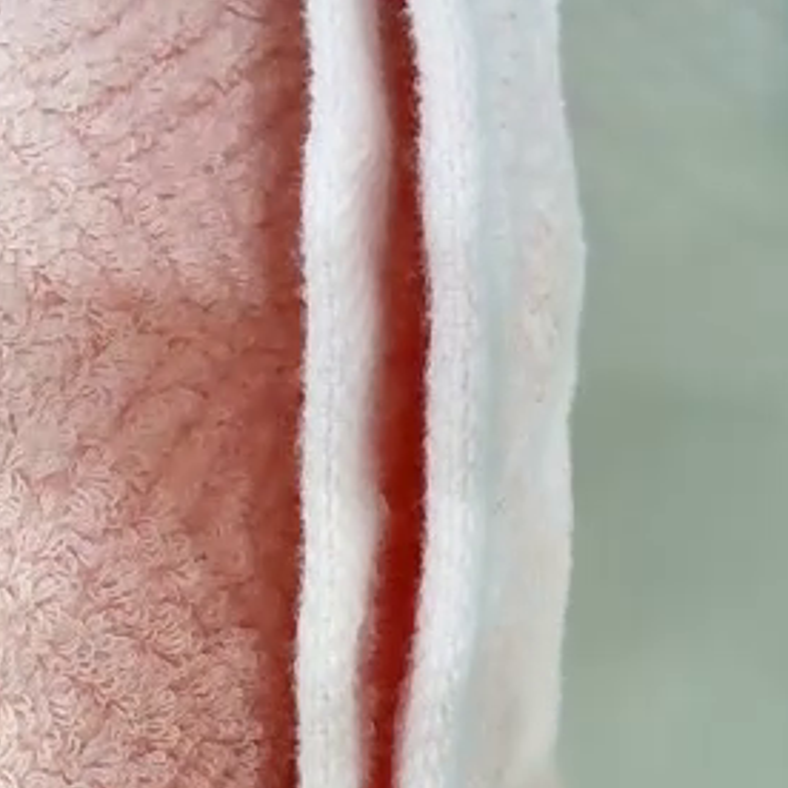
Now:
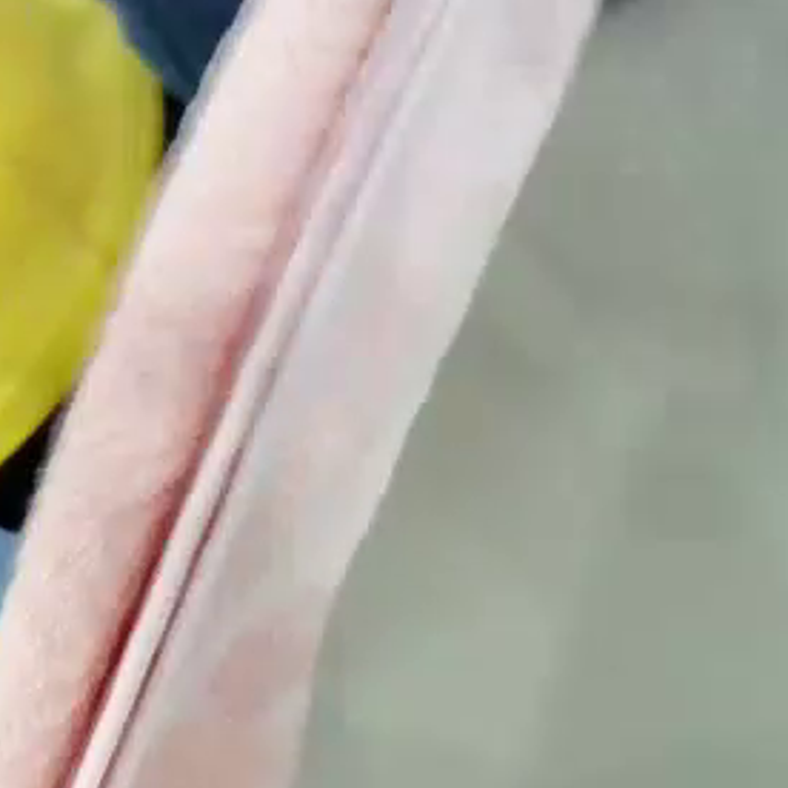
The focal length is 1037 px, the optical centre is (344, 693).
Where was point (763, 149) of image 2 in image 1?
out of view
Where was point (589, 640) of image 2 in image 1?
out of view
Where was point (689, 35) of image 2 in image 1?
out of view
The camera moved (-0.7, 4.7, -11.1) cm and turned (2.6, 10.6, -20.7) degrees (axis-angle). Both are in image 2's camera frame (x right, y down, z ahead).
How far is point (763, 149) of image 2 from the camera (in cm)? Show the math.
Match in image 1: out of view, so can't triangulate
Estimated depth ~ 55.3 cm
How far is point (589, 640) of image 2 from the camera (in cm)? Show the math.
Match in image 1: out of view, so can't triangulate
Estimated depth ~ 58.3 cm
